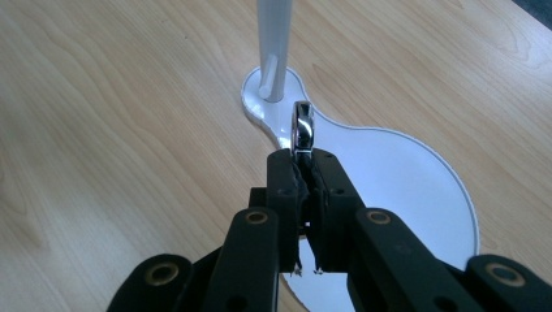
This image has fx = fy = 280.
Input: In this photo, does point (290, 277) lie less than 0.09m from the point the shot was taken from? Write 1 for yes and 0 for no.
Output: 0
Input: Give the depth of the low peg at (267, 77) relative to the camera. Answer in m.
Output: Looks like 0.219m.
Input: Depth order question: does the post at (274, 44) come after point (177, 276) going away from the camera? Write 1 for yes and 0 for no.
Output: 1
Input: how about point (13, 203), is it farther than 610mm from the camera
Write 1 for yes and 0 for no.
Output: 0
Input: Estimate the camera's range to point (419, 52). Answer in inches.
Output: Around 11.3in.
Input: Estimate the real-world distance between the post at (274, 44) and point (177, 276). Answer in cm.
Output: Close to 15.8cm.
